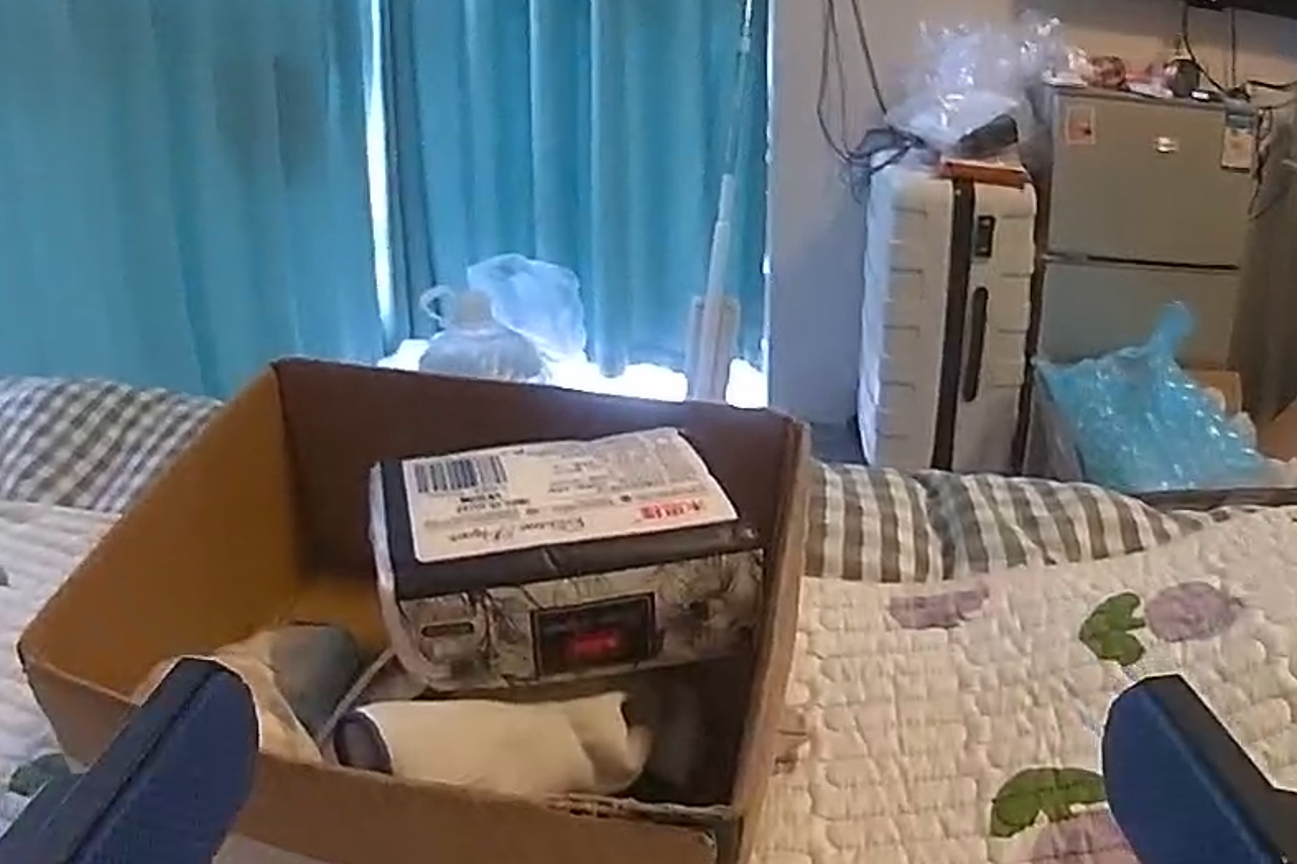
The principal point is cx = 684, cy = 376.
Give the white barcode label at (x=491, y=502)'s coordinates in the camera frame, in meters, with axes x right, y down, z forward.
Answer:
-0.060, 0.039, 0.309
